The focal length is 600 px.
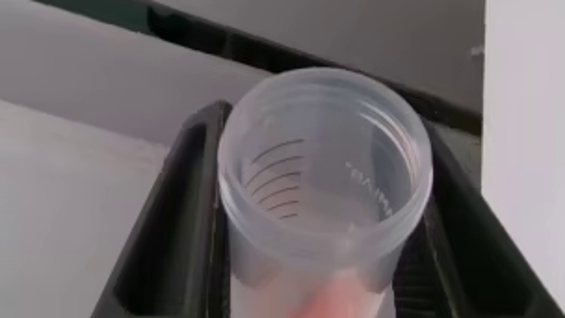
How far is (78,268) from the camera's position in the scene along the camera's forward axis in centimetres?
93.2

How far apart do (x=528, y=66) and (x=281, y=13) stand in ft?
4.067

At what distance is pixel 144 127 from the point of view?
112.8cm

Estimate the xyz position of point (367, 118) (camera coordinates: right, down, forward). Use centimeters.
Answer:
(1.4, -0.7, 10.4)

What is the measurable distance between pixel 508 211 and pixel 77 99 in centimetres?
90.5

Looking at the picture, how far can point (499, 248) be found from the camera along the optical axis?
90 mm

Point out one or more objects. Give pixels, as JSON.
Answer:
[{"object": "tube", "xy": [316, 244]}]

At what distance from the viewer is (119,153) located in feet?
2.901

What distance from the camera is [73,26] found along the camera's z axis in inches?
41.62

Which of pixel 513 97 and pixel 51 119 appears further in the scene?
pixel 51 119

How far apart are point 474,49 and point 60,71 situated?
1.144 meters

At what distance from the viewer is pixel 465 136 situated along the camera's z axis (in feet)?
3.994

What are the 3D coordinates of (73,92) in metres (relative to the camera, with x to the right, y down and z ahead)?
(-0.389, -0.125, 1.094)

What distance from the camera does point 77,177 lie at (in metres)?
0.881

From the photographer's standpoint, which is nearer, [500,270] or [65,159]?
[500,270]

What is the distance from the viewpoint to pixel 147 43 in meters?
1.082

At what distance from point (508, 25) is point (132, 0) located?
126.3 centimetres

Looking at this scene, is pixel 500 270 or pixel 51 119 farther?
pixel 51 119
